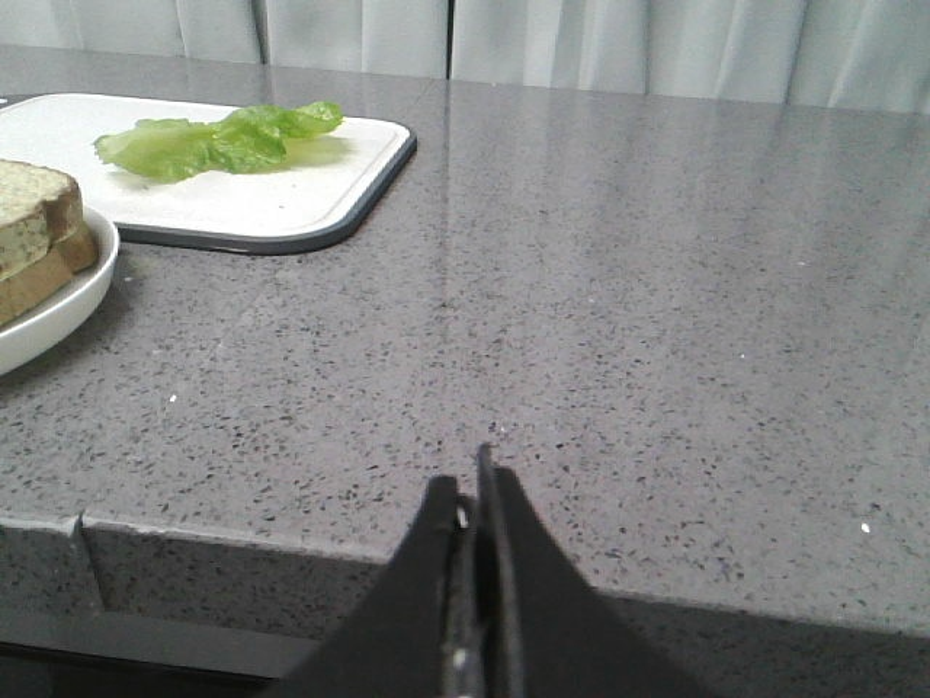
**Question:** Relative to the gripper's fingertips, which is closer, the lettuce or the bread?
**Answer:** the bread

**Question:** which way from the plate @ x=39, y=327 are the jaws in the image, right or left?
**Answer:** right

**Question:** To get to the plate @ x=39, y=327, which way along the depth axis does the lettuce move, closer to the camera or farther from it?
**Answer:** closer

